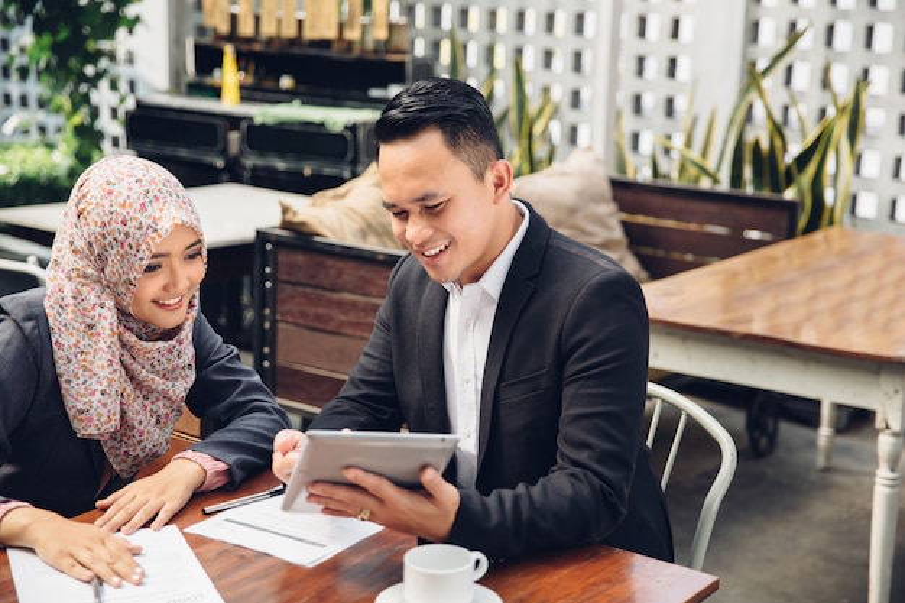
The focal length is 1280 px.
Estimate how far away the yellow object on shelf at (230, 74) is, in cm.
679.3
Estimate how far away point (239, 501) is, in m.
2.06
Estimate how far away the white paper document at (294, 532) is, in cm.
191.1
